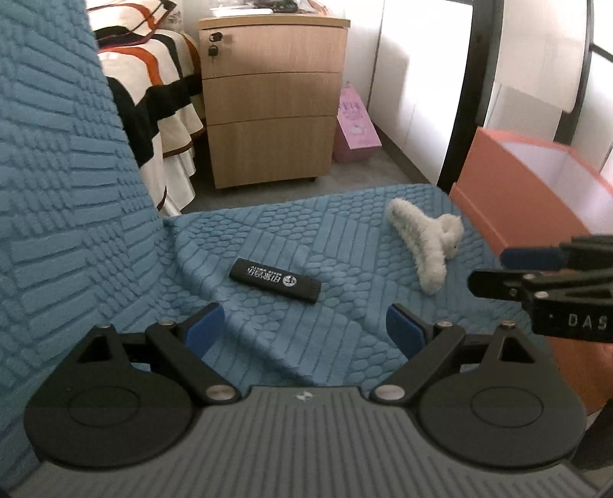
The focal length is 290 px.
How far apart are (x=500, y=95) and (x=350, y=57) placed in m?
0.761

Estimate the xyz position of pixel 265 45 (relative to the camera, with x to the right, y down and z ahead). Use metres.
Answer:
(-0.108, -0.510, 0.627)

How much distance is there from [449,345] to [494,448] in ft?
0.148

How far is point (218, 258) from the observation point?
27.7 cm

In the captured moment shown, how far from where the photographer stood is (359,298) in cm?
25.1

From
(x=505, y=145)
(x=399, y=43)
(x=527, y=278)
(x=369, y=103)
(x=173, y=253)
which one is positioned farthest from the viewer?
(x=369, y=103)

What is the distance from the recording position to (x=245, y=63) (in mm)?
653

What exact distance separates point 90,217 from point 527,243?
1.300 ft

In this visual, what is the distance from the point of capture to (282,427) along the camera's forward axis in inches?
1.91

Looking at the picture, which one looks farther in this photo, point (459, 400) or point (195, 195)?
point (195, 195)

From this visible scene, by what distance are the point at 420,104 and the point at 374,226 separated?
2.821ft

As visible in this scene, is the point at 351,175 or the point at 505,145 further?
the point at 351,175

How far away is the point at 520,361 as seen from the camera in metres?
0.066

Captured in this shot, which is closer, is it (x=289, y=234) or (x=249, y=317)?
(x=249, y=317)

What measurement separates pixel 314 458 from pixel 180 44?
91.3cm

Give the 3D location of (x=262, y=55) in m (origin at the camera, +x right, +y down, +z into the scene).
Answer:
(-0.118, -0.490, 0.648)

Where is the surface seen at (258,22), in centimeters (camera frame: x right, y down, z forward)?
(-12.3, -55.3, 57.2)

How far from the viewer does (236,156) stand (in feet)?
2.839

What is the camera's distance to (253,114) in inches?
30.50

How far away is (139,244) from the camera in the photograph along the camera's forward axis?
225mm

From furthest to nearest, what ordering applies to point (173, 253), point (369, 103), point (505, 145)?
1. point (369, 103)
2. point (505, 145)
3. point (173, 253)

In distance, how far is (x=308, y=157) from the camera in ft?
3.114

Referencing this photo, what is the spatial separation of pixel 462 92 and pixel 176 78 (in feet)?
2.027
